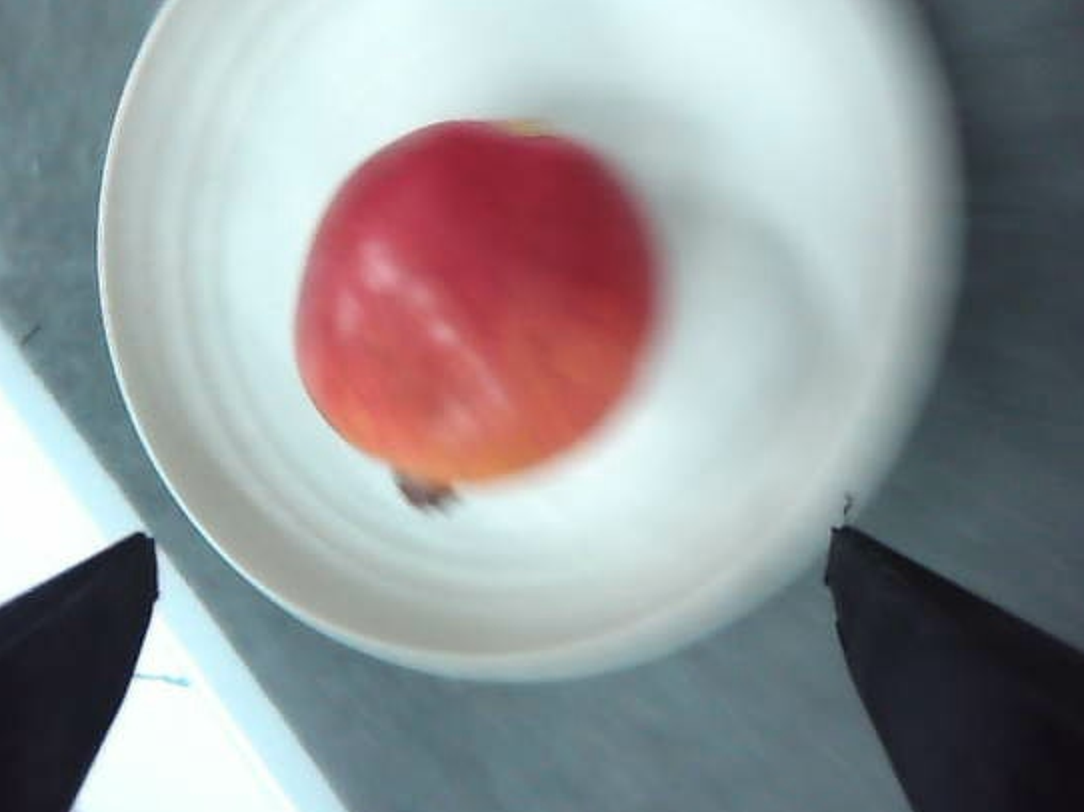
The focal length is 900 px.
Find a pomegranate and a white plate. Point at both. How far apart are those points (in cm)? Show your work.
Pomegranate: pixel (479, 297), depth ≈ 15.3 cm
White plate: pixel (709, 25), depth ≈ 19.9 cm
Gap across the image ≈ 8.0 cm
Depth gap = 19.9 - 15.3 = 4.6 cm
Distance = sqrt(gap across the image^2 + depth gap^2) = sqrt(8.0^2 + 4.6^2) = 9.2 cm
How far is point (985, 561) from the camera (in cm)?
20.5
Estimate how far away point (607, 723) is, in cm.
23.6
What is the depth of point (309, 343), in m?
0.17
